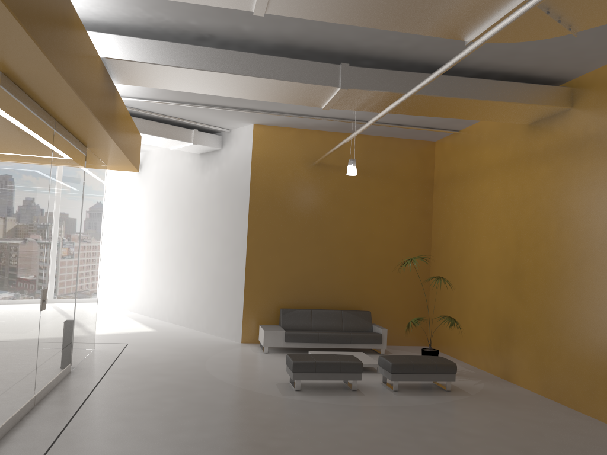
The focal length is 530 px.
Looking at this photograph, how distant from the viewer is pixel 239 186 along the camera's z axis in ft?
36.4

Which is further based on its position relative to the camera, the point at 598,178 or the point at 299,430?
the point at 598,178

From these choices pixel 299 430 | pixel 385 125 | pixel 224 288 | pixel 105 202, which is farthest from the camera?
pixel 105 202

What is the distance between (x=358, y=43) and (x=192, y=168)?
23.2ft

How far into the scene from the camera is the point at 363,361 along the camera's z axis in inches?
343

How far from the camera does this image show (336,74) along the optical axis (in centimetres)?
669

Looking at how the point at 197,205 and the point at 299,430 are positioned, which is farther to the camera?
the point at 197,205

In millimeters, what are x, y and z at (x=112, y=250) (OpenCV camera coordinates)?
(-5848, 698, 16080)

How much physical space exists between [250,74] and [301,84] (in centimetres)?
66

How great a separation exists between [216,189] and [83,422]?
22.7ft

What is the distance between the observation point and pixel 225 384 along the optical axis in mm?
7357

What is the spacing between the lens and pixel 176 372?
25.9 feet

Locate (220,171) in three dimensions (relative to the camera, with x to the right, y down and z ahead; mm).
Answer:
(-1840, -1246, 11697)

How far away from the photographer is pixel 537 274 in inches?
310

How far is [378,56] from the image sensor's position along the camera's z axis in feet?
22.5

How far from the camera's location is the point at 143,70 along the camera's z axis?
256 inches

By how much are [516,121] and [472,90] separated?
1.48 meters

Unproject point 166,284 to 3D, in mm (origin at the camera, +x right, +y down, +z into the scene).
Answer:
(-3466, 1430, 13278)

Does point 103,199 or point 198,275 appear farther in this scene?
point 198,275

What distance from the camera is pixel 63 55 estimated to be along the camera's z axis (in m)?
4.45

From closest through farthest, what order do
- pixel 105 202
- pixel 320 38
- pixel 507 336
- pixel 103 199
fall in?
pixel 320 38 < pixel 507 336 < pixel 103 199 < pixel 105 202

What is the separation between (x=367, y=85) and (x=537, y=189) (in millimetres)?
3248

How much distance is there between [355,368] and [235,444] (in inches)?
102
